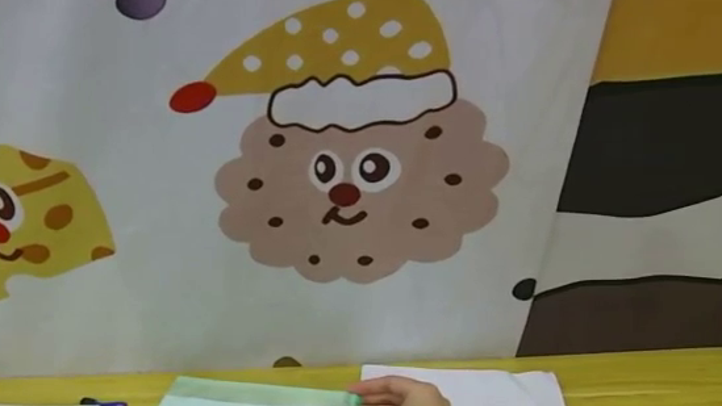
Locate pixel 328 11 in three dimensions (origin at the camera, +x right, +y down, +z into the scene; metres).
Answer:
(-0.027, -0.161, 0.500)

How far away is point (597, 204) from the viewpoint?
64.6cm

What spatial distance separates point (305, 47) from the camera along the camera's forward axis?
511 mm

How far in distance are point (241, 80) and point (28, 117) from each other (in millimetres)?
188

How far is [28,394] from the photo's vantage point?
26.88 inches

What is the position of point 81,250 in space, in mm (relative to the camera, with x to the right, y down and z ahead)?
(-282, 50, 587)

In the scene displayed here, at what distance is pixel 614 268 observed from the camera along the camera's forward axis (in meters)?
0.697

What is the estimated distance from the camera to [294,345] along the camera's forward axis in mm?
700

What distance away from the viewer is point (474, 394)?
67.7 centimetres

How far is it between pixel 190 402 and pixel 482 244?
36.0 cm

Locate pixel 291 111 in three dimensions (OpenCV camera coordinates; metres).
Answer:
(-0.060, -0.085, 0.539)

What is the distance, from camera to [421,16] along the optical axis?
516mm

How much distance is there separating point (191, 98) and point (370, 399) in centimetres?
35.2

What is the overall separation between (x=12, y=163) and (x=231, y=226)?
0.211m

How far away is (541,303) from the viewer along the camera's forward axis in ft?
2.331

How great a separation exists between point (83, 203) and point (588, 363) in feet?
1.920

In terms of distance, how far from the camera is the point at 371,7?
50.6 centimetres
